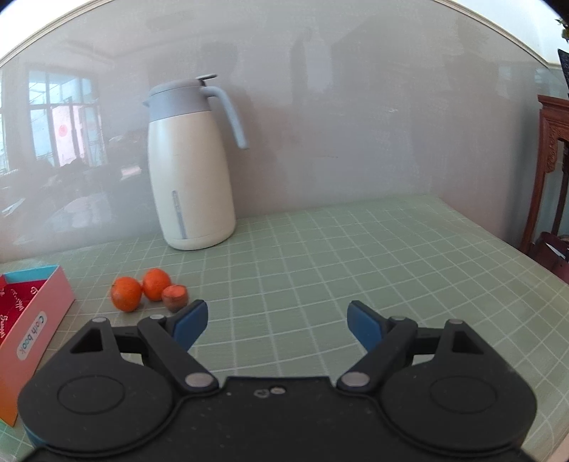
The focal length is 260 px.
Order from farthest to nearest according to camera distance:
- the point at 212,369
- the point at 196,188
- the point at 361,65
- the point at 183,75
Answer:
the point at 361,65 > the point at 183,75 > the point at 196,188 > the point at 212,369

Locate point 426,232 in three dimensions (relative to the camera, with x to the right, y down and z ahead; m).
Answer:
(0.239, -0.014, 0.383)

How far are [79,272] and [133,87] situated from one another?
0.350 meters

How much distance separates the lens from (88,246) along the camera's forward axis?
0.447m

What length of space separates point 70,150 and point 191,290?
1.369 feet

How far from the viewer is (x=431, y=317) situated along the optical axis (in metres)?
0.226

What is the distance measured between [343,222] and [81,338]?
1.376ft

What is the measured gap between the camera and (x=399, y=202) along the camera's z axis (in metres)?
0.509

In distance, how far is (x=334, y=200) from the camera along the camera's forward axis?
1.755ft

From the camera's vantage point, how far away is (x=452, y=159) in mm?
537

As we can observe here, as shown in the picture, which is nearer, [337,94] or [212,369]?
[212,369]

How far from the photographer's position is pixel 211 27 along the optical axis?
0.356m

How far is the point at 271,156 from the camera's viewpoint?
480 mm

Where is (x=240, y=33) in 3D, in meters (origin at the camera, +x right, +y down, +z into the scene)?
(-0.070, -0.379, 0.371)

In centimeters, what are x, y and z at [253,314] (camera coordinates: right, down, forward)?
(-2.6, 7.5, 26.5)

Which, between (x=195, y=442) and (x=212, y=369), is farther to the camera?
(x=212, y=369)

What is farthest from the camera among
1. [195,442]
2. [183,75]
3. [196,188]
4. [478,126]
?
[478,126]

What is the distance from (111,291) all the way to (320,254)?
10.66 inches

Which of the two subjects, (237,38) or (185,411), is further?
(237,38)

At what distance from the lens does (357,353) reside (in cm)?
20.6

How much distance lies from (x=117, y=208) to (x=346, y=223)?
447 millimetres

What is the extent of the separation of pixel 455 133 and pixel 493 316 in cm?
51.0

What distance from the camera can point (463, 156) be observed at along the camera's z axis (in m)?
0.536
